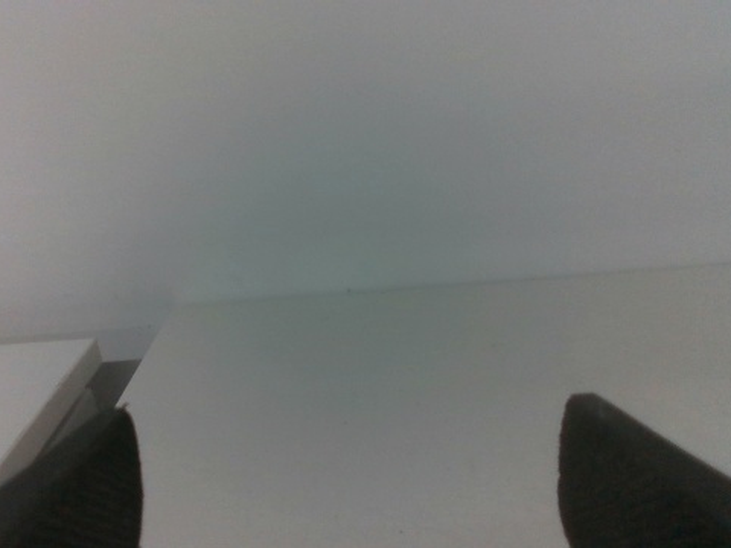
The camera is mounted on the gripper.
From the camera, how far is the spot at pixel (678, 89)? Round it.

Roughly 23 inches.

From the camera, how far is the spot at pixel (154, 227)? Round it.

Roughly 25 inches.

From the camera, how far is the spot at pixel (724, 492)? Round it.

Roughly 3 inches.

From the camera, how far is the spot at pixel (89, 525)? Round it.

Roughly 4 inches.

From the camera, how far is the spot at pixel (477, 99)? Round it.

Roughly 23 inches.

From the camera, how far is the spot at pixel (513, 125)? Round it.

Roughly 24 inches.

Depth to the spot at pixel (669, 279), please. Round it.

Roughly 25 inches.

